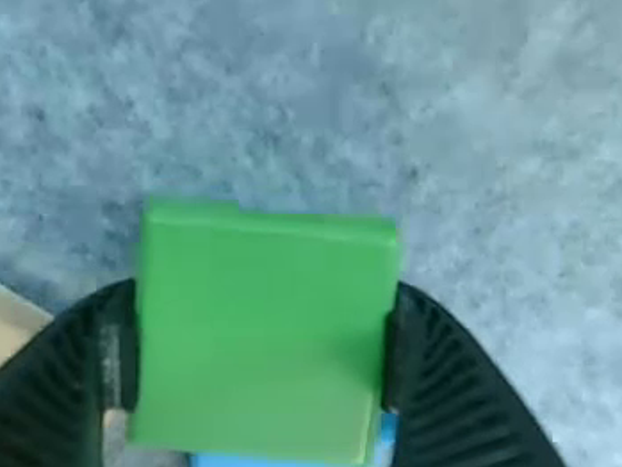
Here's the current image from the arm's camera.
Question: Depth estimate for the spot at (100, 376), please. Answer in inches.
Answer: 4.1in

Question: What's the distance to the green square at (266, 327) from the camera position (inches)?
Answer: 4.4in

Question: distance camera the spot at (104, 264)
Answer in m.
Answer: 0.127m

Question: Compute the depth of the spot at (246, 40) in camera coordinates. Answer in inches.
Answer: 4.5in

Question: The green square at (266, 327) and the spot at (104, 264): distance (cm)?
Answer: 3.2cm

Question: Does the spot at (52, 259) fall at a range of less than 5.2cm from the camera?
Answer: nope

